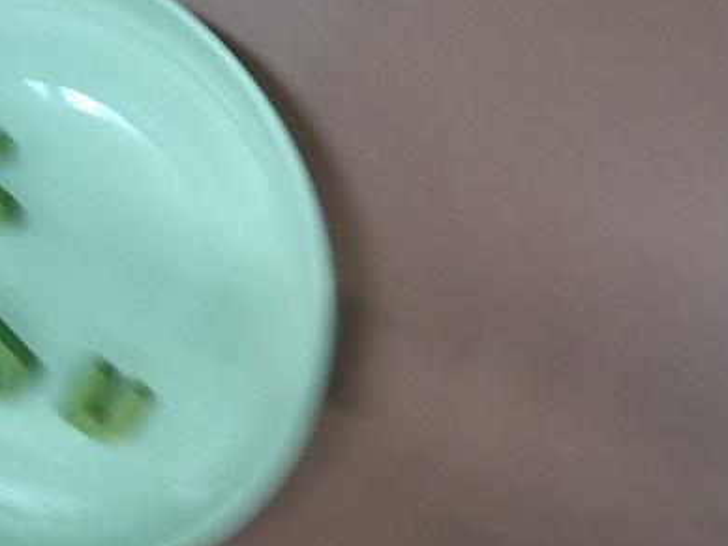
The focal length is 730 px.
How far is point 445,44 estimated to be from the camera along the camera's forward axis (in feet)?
0.752

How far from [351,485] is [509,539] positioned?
6.0 cm

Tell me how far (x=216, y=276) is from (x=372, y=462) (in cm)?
8.3

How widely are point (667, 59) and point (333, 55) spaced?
0.336ft

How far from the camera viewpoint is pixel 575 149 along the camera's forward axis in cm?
23.0

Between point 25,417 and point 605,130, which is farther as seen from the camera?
point 25,417

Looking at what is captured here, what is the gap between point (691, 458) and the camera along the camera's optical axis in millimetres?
240

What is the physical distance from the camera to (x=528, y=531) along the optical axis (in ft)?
0.821

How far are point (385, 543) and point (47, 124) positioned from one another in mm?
179

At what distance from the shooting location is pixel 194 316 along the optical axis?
244mm

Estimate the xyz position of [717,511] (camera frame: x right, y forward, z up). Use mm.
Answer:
(126, 242, -85)

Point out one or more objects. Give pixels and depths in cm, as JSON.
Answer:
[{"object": "pale green plate", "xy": [252, 211], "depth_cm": 23.4}]

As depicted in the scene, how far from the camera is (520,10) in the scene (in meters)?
0.225

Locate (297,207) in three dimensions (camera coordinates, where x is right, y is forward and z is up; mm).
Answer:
(-19, 218, 19)

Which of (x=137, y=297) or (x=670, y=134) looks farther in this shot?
(x=137, y=297)

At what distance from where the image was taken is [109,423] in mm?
247

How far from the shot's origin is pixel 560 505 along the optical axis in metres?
0.248
